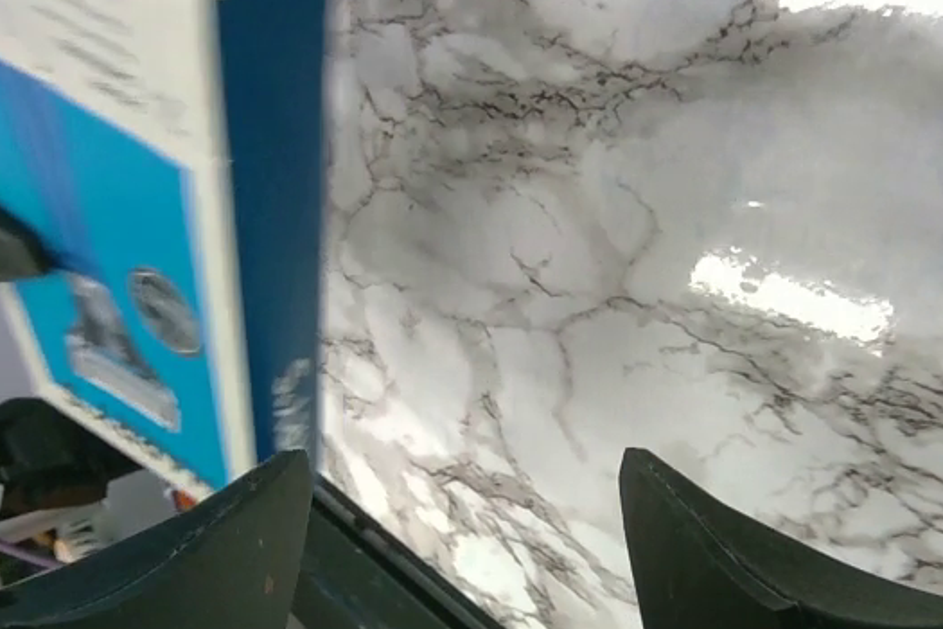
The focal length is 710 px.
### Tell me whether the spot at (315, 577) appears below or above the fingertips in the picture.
below

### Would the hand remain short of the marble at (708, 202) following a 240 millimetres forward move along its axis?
no

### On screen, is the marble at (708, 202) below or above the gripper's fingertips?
above

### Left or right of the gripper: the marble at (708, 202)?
right

